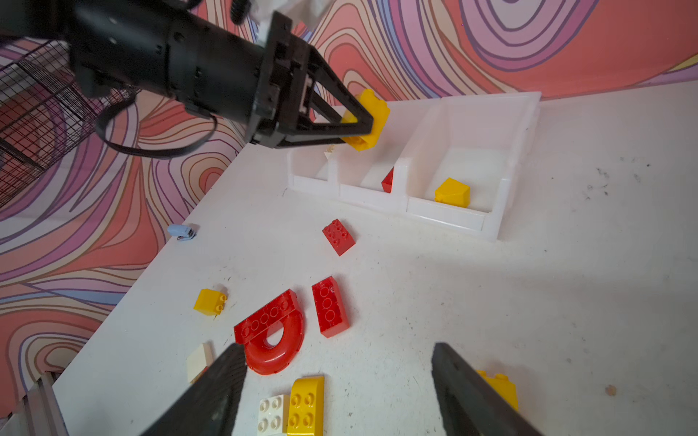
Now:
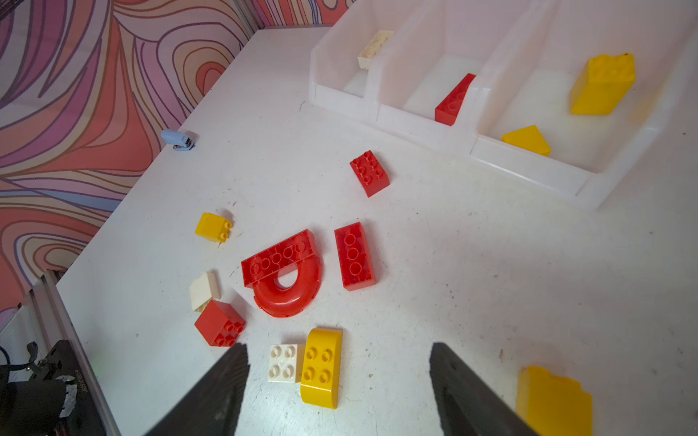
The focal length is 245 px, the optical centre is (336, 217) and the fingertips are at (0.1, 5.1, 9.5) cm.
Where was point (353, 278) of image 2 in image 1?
[328, 324]
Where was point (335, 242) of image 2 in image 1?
[313, 296]
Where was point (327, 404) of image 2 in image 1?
out of view
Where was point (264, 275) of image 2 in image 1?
[253, 335]
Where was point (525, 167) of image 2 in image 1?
[445, 215]
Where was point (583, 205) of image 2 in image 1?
[488, 237]
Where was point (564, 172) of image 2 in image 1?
[469, 215]
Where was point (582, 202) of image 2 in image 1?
[486, 235]
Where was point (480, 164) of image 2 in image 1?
[416, 218]
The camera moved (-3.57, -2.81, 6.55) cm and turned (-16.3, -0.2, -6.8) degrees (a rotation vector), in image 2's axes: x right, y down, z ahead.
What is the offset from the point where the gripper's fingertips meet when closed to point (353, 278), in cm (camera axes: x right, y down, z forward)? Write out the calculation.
Same point in image 1: (328, 324)
Lens distortion: small
Corrected for the turn = (328, 324) rotated by (16.3, 0.2, 6.8) degrees = (322, 247)
Disparity in x = 322 - 353 = -31 px
Pixels from centre = 322 - 336 = -14 px
Depth = (focal length * move right - pixels from centre * move ahead) / disparity = (245 * (-3.57) - (-14) * 6.55) / (-31) = (-874.65 - (-91.7)) / (-31) = -782.95 / (-31) = 25.3 cm
Right of the camera ~ 1.7 cm
Down from the camera ~ 5.9 cm
Offset = (right, down, depth) - fingertips = (1.7, 5.9, 25.3) - (0.1, 5.1, 9.5) = (1.6, 0.8, 15.8) cm
Between the fingers? no
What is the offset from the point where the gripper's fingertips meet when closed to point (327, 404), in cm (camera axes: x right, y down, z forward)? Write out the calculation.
Same point in image 1: out of view, so can't triangulate
Depth by eye ~ 22.6 cm
Right of the camera ~ -0.9 cm
Down from the camera ~ 16.1 cm
Offset = (right, down, depth) - fingertips = (-0.9, 16.1, 22.6) - (0.1, 5.1, 9.5) = (-1.0, 11.0, 13.1) cm
Between the fingers? no
